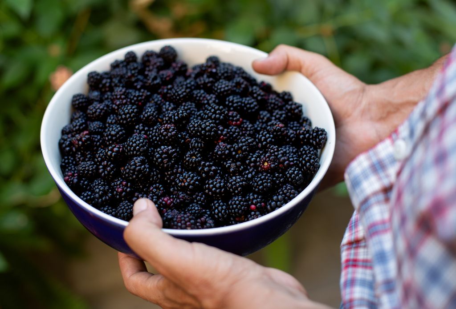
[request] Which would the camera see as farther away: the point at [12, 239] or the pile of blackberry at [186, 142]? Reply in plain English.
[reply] The point at [12, 239] is further.
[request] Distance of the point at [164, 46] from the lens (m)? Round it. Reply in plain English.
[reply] Around 0.57 metres.
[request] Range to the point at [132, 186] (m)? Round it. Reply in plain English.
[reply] 0.47 metres, roughly.
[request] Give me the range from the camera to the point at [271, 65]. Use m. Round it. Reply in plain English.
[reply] 0.55 metres from the camera.
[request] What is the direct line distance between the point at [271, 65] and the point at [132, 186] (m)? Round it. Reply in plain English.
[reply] Roughly 0.18 metres.
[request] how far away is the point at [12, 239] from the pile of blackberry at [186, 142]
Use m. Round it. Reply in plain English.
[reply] Around 0.33 metres.
